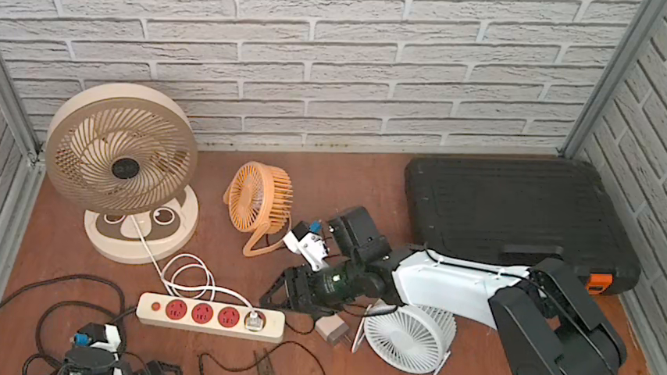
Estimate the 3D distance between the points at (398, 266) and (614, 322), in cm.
52.2
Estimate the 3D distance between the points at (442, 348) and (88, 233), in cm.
65.8
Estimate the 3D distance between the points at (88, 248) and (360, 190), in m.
0.547
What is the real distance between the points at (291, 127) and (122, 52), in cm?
38.0
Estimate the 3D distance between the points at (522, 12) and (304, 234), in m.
0.571
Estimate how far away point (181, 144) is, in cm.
90.5
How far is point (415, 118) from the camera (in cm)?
120.2
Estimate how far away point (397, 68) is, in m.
1.106
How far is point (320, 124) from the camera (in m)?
1.220
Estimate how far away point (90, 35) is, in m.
1.050
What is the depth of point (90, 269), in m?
1.046
